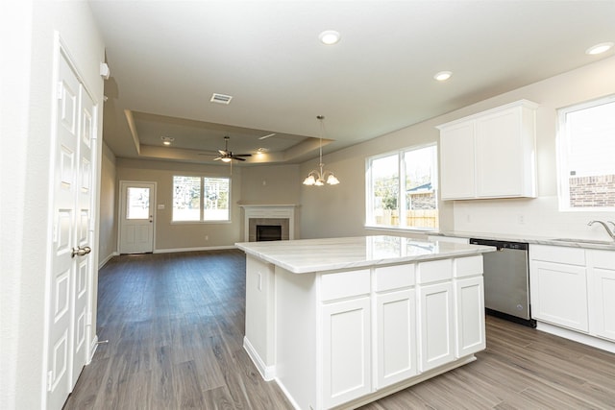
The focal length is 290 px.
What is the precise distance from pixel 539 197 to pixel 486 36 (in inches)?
76.9

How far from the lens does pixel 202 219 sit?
8.70m

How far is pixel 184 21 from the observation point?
87.6 inches

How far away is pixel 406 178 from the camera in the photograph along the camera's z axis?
5.21 m

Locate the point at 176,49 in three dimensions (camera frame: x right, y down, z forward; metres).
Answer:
(-1.18, -1.40, 2.61)

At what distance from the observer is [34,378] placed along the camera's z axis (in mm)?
1309

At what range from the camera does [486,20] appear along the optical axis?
2227mm

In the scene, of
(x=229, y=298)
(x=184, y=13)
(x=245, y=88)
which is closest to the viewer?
(x=184, y=13)

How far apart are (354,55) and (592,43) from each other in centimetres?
209

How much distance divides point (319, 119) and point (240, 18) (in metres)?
2.57

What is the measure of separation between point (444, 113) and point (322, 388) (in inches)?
164

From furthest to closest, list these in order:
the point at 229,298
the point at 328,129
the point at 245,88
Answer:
the point at 328,129
the point at 229,298
the point at 245,88

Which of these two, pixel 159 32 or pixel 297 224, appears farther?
pixel 297 224

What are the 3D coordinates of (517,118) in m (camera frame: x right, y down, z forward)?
(2.34, -0.96, 3.22)

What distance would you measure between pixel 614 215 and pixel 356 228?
4.05 m

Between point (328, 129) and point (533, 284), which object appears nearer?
point (533, 284)

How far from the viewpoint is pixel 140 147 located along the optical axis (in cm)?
741

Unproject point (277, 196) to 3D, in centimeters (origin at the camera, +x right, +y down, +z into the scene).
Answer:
(-96, -27, 916)

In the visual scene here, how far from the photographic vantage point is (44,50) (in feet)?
4.42

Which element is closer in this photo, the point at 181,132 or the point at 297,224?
the point at 181,132

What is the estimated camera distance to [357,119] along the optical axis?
15.3 ft

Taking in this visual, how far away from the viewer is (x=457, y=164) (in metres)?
3.88

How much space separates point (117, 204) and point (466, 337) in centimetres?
831
